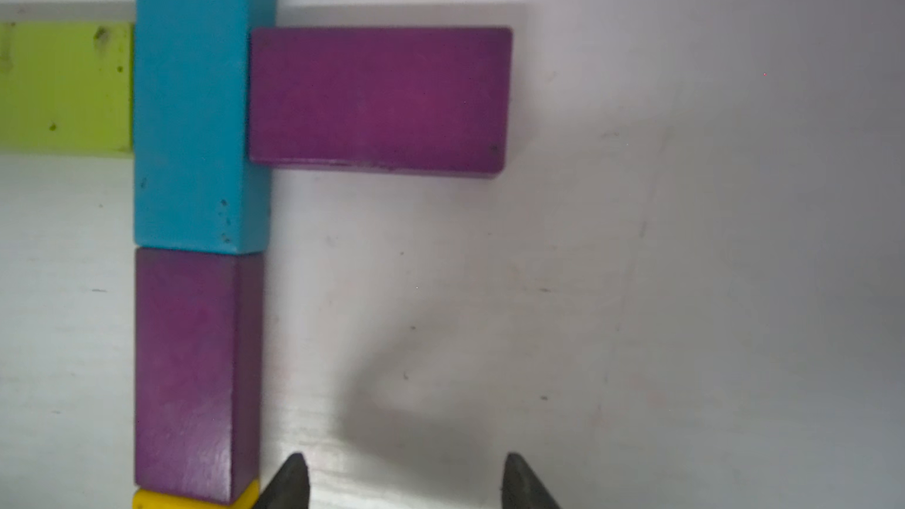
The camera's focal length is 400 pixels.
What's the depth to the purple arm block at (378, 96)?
From the lens, the purple arm block at (378, 96) is about 87 millimeters away.
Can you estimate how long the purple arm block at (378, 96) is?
The actual length of the purple arm block at (378, 96) is close to 59 millimeters.
